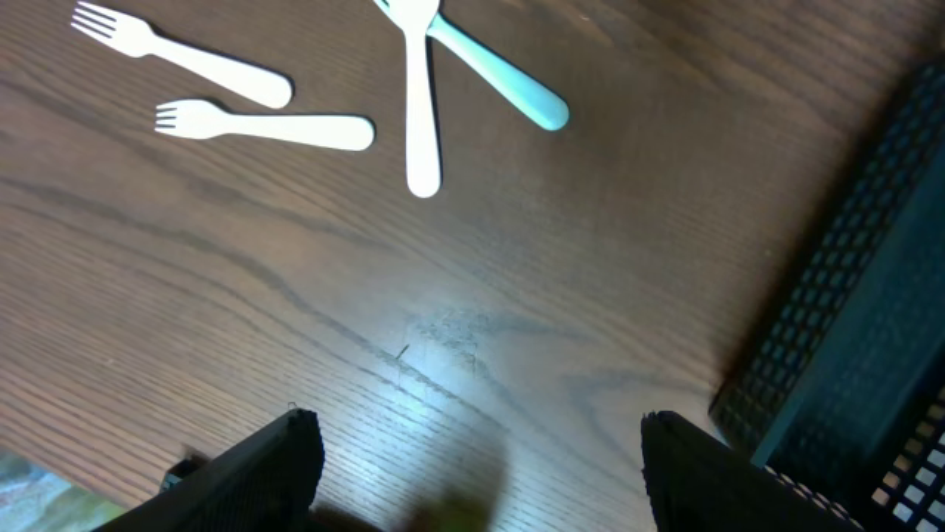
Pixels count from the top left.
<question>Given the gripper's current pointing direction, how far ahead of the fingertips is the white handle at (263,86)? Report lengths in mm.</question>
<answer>280 millimetres</answer>
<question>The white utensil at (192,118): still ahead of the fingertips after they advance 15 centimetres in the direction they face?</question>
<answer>Yes</answer>
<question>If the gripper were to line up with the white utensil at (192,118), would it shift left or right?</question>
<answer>Left</answer>
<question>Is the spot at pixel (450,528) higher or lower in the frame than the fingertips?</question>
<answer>Lower</answer>
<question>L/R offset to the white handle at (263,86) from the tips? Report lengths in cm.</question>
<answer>Left by 14.7 centimetres</answer>
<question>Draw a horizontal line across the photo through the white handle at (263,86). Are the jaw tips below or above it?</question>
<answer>Below</answer>
